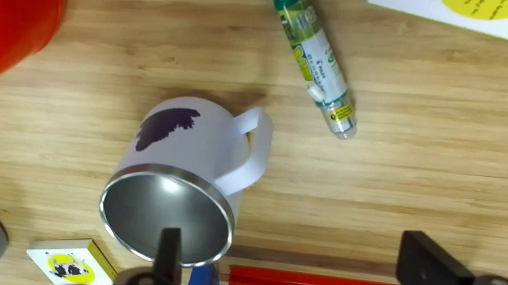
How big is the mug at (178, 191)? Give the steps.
True size ≈ 12.5 cm
Endpoints: (147, 259), (219, 106)
Apparent size = sqrt((219 - 147)^2 + (259 - 106)^2) = 169 px
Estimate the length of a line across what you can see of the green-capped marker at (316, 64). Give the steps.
True size ≈ 2.1 cm
Endpoints: (301, 71), (334, 58)
Apparent size = sqrt((334 - 301)^2 + (71 - 58)^2) = 35 px
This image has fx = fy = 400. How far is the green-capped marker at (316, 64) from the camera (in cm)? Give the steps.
Distance from the camera = focal length * true size / apparent size = 400 * 2.1 / 35 = 24.0 cm
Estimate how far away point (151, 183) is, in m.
0.248
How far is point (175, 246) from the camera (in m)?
0.140
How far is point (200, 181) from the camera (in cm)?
23.9
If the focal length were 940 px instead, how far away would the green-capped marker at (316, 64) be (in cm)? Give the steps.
Distance from the camera = focal length * true size / apparent size = 940 * 2.1 / 35 = 56.4 cm
